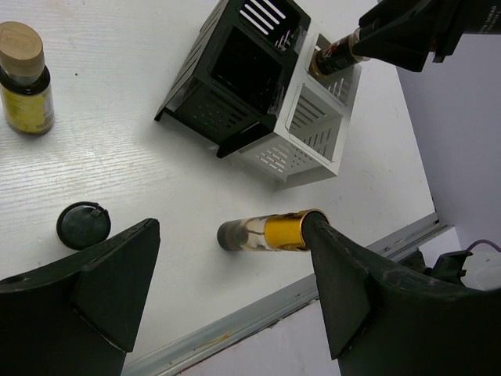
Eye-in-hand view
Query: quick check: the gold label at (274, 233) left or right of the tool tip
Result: right
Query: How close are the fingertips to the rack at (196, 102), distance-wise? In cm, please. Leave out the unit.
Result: 24.0
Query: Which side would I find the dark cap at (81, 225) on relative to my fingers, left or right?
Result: left
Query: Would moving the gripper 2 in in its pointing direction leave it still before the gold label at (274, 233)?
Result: yes
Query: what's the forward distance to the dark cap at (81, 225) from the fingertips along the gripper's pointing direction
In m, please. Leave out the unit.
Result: 0.055
